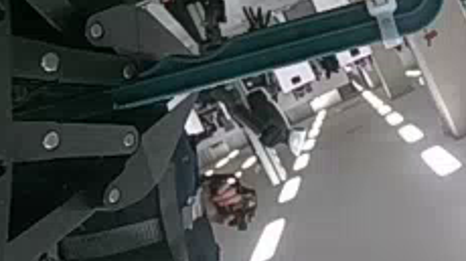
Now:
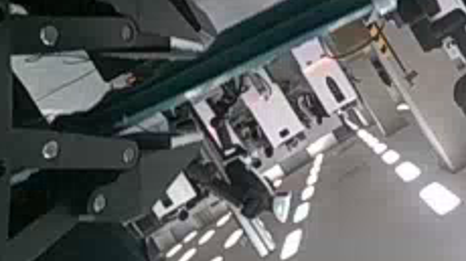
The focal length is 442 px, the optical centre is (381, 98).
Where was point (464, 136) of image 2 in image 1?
out of view
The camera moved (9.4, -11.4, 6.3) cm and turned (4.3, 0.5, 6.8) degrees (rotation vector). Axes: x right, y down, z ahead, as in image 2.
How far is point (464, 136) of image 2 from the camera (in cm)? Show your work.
Match in image 1: out of view, so can't triangulate
Depth by eye ~ 569.7 cm
